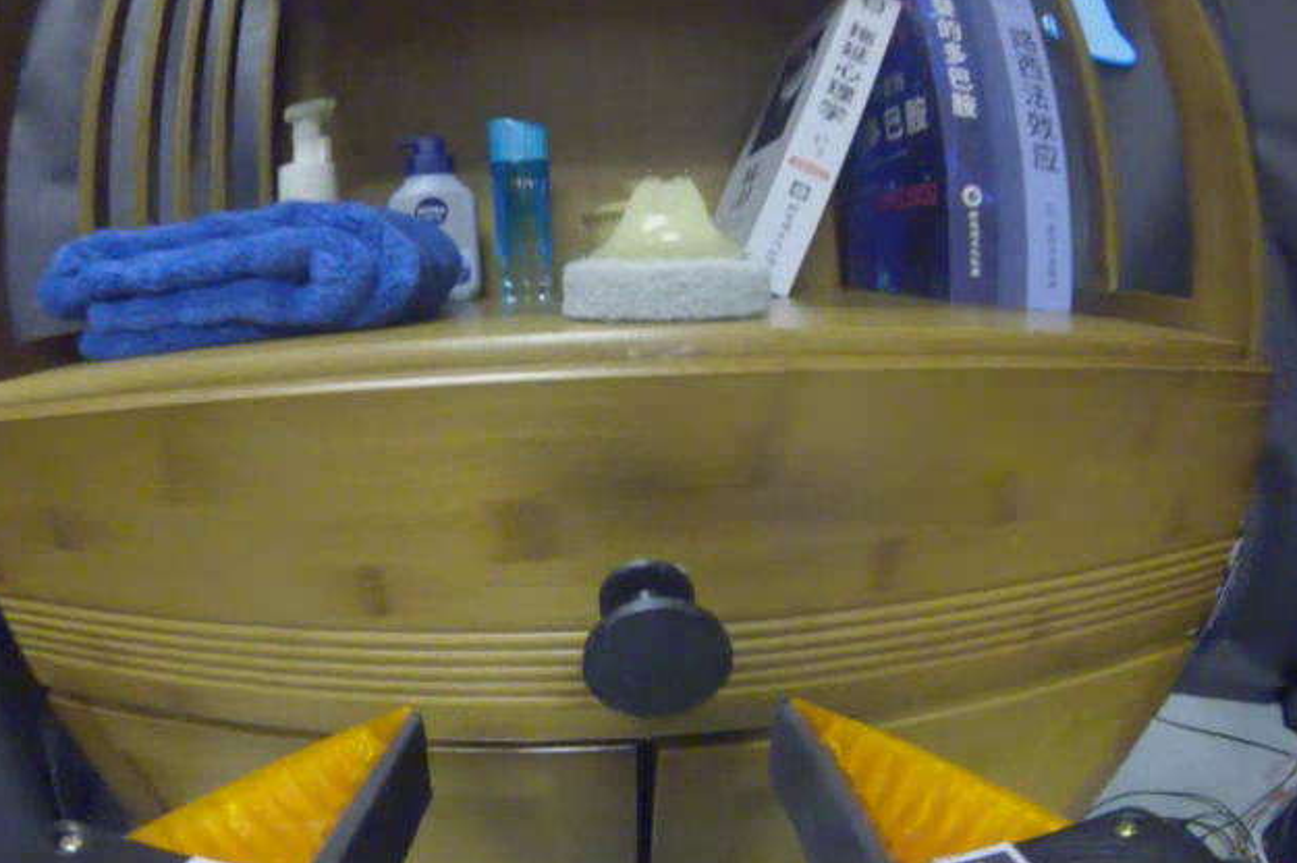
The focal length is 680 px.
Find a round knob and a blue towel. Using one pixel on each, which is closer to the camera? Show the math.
Round knob: at (656, 637), depth: about 16.7 cm
Blue towel: at (231, 276), depth: about 22.9 cm
Comparison: 16.7 < 22.9
Closer to the camera: round knob
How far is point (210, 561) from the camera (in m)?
0.20
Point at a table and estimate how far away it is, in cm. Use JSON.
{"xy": [918, 324], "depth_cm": 20.6}
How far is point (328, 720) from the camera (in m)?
0.21
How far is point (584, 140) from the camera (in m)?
0.49
